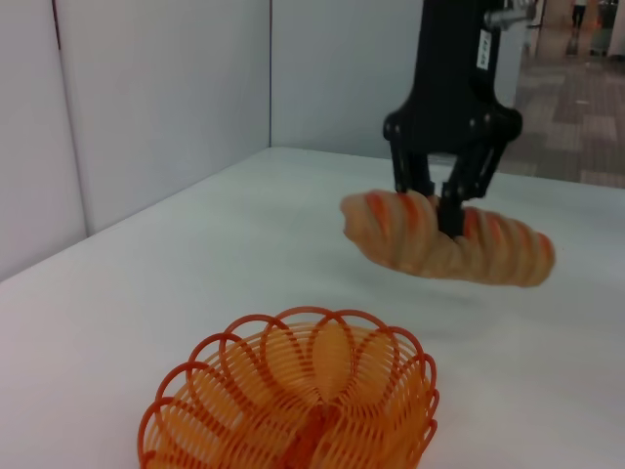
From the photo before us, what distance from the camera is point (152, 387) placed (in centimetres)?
37.2

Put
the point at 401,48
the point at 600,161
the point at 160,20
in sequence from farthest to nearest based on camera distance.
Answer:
1. the point at 600,161
2. the point at 401,48
3. the point at 160,20

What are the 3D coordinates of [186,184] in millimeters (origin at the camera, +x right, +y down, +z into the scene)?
(-144, -64, 717)

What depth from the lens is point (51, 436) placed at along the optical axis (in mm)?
331

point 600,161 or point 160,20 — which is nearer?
point 160,20

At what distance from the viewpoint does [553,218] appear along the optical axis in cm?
64.4

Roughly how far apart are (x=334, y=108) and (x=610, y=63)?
15.999ft

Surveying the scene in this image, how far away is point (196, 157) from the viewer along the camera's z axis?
729 millimetres

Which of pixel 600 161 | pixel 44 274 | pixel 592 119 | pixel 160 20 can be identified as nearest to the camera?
pixel 44 274

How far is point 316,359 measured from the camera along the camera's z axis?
1.186ft

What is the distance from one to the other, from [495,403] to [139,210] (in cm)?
43.0

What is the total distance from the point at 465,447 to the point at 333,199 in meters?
0.40

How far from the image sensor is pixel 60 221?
1.797 ft

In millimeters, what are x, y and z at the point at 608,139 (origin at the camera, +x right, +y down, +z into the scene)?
(1541, -500, 3059)

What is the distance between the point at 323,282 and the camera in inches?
19.71

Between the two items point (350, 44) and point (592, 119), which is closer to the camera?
point (350, 44)

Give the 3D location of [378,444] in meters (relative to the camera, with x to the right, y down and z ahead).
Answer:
(0.038, 0.109, 0.316)

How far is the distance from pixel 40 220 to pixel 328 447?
34.9cm

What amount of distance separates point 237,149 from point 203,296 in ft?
1.24

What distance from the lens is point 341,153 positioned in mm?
883

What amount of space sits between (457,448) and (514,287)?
207 mm

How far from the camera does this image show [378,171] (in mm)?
796

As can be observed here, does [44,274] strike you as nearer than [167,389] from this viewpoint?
No
